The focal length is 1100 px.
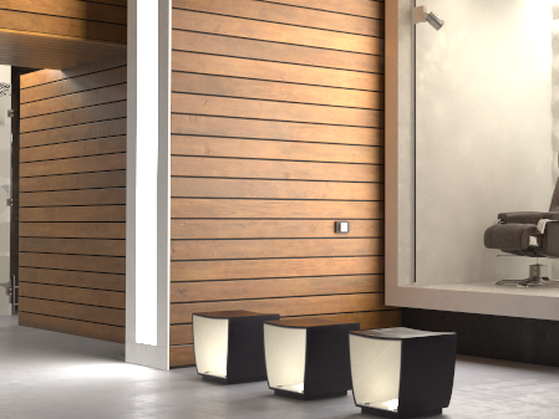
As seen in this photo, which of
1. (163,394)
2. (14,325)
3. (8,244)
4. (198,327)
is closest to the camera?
(163,394)

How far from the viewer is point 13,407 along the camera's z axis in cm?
575

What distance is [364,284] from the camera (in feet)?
26.2

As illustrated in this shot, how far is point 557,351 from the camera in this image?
272 inches

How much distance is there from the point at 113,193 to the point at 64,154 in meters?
0.99

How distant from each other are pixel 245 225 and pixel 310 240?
54cm

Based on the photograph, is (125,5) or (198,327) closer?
(198,327)

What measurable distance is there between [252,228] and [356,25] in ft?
5.61

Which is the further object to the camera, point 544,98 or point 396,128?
point 544,98

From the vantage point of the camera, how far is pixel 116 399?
233 inches

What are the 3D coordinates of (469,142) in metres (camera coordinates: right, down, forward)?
(1.45, -0.52, 8.34)

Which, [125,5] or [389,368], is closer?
[389,368]

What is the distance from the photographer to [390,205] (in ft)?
26.2

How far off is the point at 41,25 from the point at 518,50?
3618mm

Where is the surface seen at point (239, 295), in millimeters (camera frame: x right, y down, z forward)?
(-257, 567, 7384)

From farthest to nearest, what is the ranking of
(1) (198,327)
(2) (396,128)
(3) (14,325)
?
(3) (14,325) > (2) (396,128) > (1) (198,327)

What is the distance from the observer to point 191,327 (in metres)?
7.18

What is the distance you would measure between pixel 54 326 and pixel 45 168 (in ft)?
4.50

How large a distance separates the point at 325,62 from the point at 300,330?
2372 mm

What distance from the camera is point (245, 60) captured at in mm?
7422

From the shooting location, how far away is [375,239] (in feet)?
26.4

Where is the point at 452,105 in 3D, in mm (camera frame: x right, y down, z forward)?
(1304, -791, 8243)

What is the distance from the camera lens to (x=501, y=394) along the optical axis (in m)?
5.84
